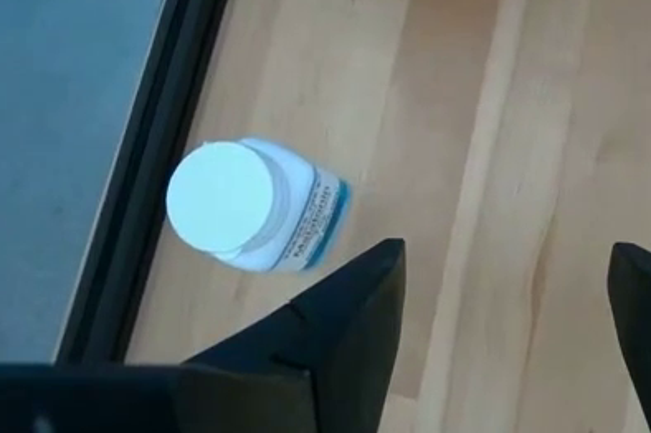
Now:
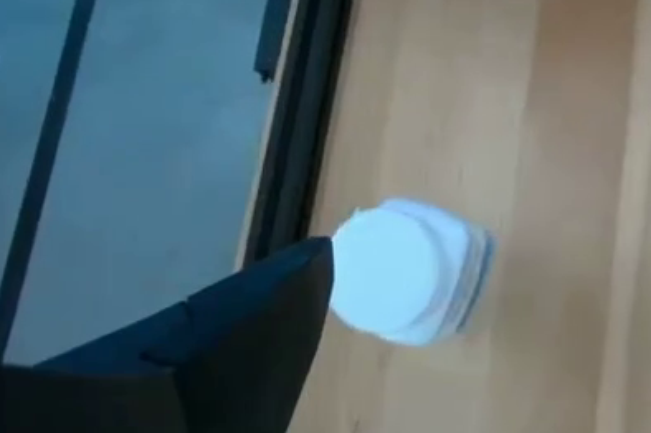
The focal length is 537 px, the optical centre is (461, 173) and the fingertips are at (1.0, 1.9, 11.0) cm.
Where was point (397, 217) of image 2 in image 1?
[242, 149]
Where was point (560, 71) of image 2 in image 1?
[428, 41]
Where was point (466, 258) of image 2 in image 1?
[310, 196]
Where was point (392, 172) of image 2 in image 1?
[264, 118]
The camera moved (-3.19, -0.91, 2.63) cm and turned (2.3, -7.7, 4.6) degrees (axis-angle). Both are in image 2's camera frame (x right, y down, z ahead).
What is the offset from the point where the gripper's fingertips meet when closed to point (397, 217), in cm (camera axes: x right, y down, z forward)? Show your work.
In image 1: (242, 149)
Lens distortion: small
Corrected for the turn = (242, 149) rotated by (-2.3, 7.7, -4.6) degrees = (322, 185)
Shift in x = 322 − 397 = -75 px
Pixels from centre = 322 − 461 = -139 px
Depth = (focal length × move right − pixels from centre × move ahead) / shift = (537 × (-3.19) − (-139) × 2.63) / (-75) = (-1713.03 − (-365.57)) / (-75) = -1347.46 / (-75) = 18.0 cm
Right of the camera = (x − centre x) × depth / focal length = (397 − 461) × 18.0 / 537 = -2.1 cm
Down from the camera = (y − centre y) × depth / focal length = (217 − 173) × 18.0 / 537 = 1.5 cm
Offset = (right, down, depth) − fingertips = (-2.1, 1.5, 18.0) − (1.0, 1.9, 11.0) = (-3.1, -0.4, 7.0) cm
If I closed now, would that point be between the fingertips? no
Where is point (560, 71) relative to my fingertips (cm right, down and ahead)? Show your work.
In image 1: (428, 41)
Lens distortion: small
Corrected for the turn = (428, 41) rotated by (-2.3, 7.7, -4.6) degrees = (491, 64)
Shift in x = 491 − 560 = -69 px
Pixels from centre = 491 − 461 = 30 px
Depth = (focal length × move right − pixels from centre × move ahead) / shift = (537 × (-3.19) − 30 × 2.63) / (-69) = (-1713.03 − 78.9) / (-69) = -1791.93 / (-69) = 26.0 cm
Right of the camera = (x − centre x) × depth / focal length = (560 − 461) × 26.0 / 537 = 4.8 cm
Down from the camera = (y − centre y) × depth / focal length = (71 − 173) × 26.0 / 537 = -4.9 cm
Offset = (right, down, depth) − fingertips = (4.8, -4.9, 26.0) − (1.0, 1.9, 11.0) = (3.8, -6.8, 15.0) cm
If I closed now, would that point be between the fingertips? no
